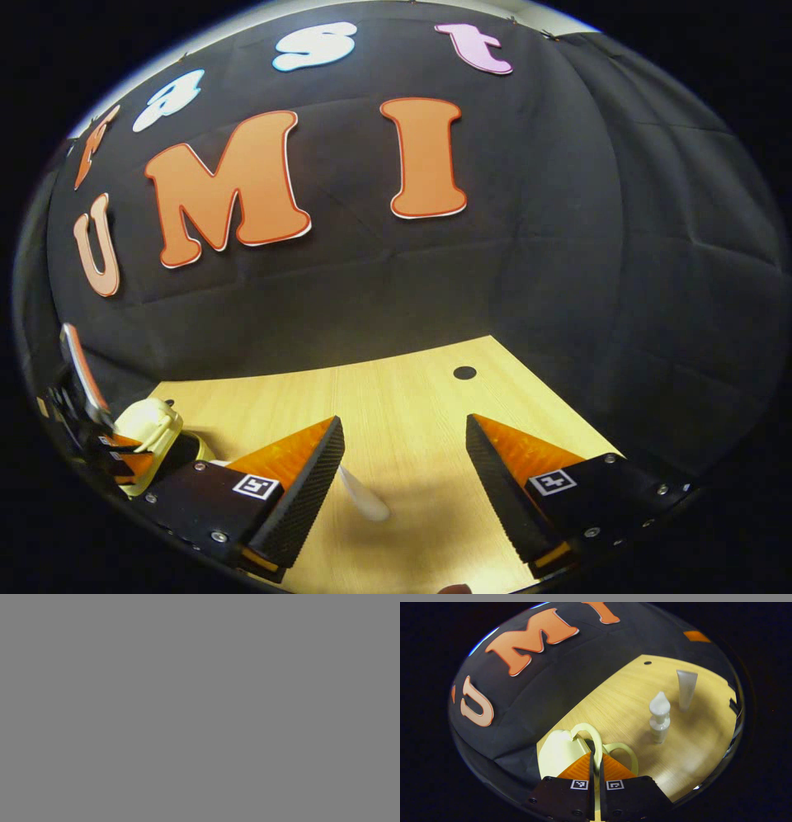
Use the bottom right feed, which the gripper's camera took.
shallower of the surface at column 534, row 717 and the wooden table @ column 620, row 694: The wooden table @ column 620, row 694
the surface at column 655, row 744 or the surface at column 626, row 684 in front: The surface at column 655, row 744
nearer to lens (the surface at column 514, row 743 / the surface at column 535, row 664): The surface at column 535, row 664
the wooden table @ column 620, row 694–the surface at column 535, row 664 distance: 430 millimetres
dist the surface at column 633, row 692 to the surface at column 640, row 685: 47 millimetres
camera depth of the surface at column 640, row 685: 366 millimetres
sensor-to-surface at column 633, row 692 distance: 374 millimetres
